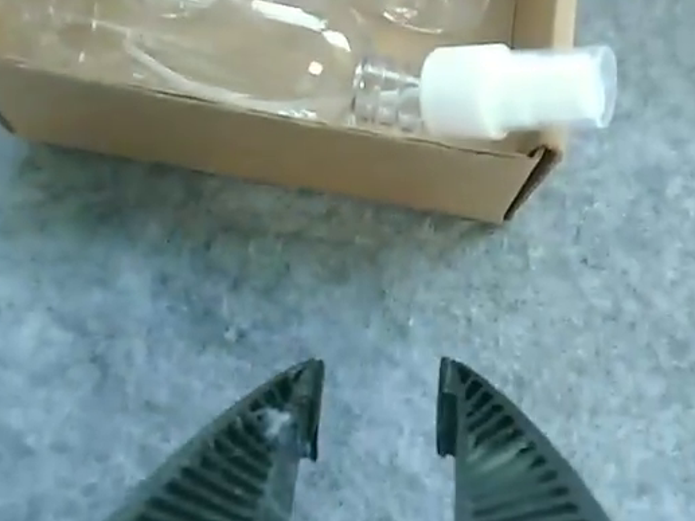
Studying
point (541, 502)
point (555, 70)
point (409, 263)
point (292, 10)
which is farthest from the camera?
point (292, 10)

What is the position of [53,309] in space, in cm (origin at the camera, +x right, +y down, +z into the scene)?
(-7.8, 1.3, 16.6)

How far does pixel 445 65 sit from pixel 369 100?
2.4 centimetres

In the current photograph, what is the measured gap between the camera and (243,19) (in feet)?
0.67

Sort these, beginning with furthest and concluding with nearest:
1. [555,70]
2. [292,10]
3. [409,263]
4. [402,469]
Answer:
1. [292,10]
2. [409,263]
3. [402,469]
4. [555,70]

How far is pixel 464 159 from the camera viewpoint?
0.15 meters

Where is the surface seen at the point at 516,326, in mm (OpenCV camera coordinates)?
(47, 19, 166)

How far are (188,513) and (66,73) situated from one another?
11.3 centimetres

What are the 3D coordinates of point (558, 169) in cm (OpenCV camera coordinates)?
(6.6, -2.8, 18.6)

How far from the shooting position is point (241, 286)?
170 millimetres

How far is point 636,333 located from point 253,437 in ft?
0.38

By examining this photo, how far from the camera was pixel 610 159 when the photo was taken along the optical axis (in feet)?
0.62

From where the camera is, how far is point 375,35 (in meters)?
0.20

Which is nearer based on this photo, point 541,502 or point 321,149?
point 541,502

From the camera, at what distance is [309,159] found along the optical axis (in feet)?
0.54

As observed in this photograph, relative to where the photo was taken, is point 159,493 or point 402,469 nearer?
point 159,493

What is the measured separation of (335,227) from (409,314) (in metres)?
0.03

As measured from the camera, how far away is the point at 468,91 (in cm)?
13.7

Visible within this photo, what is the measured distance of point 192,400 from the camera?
6.19 inches

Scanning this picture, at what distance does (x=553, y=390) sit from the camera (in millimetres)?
160

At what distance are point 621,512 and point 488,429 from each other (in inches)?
2.82

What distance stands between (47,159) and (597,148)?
0.17 metres

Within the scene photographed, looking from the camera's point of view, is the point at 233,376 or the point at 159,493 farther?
the point at 233,376
